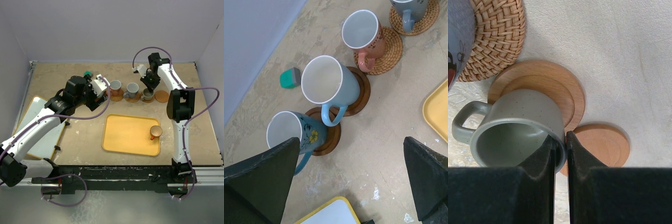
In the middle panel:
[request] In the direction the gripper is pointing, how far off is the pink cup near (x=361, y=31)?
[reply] 266 mm ahead.
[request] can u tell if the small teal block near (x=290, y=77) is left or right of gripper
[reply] Left, as far as I can tell.
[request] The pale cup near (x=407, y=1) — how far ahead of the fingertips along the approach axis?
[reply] That'd be 238 mm.
